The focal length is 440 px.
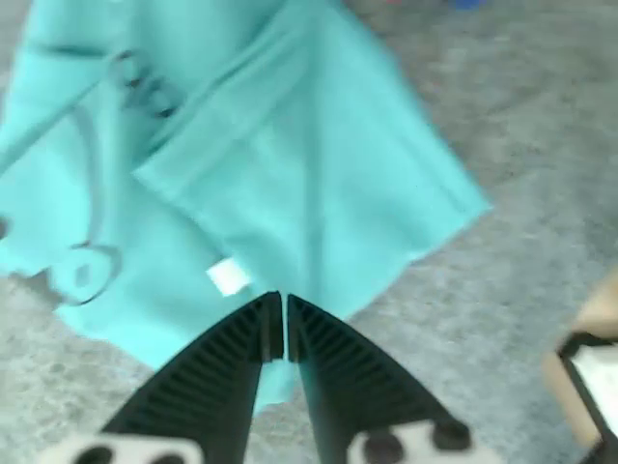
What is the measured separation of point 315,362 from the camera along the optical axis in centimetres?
10.3

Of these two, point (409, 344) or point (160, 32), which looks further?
point (409, 344)

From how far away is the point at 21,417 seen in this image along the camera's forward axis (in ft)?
0.745

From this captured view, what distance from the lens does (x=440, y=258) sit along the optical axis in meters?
0.179

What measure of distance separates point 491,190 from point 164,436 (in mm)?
140

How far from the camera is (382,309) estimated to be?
190 mm

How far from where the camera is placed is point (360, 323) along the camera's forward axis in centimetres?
19.4

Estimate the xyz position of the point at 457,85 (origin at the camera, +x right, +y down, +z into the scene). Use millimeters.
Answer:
(53, -48, 148)

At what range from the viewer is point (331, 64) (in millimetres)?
142

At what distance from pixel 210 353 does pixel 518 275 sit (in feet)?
0.448

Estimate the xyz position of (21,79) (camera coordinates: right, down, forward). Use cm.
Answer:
(-9.3, -4.9, 14.7)

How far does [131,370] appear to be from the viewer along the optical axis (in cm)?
20.7

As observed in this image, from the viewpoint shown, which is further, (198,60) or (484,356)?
(484,356)

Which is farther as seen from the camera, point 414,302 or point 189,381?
point 414,302

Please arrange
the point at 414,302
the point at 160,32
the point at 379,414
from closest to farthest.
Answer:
the point at 379,414 → the point at 160,32 → the point at 414,302

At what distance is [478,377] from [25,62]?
0.220 m

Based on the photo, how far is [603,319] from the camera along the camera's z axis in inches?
7.59

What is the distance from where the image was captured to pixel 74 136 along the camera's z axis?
0.147m

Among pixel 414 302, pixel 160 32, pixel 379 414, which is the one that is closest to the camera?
pixel 379 414

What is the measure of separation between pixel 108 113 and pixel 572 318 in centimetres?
20.2

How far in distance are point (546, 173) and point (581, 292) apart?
0.060 meters

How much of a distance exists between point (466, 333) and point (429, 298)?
0.025 m

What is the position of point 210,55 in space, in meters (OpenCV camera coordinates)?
(-0.029, -0.055, 0.140)
